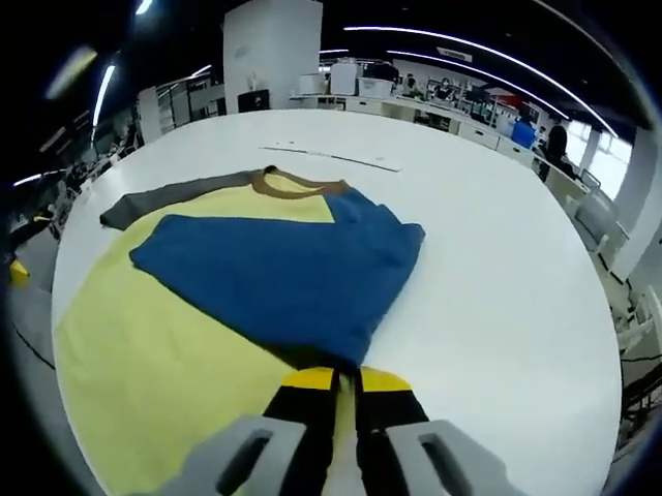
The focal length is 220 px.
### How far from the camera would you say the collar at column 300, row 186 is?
About 26.7 cm

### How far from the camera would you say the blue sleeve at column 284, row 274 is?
About 16.5 cm

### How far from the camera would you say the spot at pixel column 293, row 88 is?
About 198.8 cm

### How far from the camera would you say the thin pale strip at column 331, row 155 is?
About 36.3 cm

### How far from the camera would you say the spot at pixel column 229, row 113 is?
About 215.7 cm

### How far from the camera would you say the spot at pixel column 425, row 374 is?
About 12.2 cm

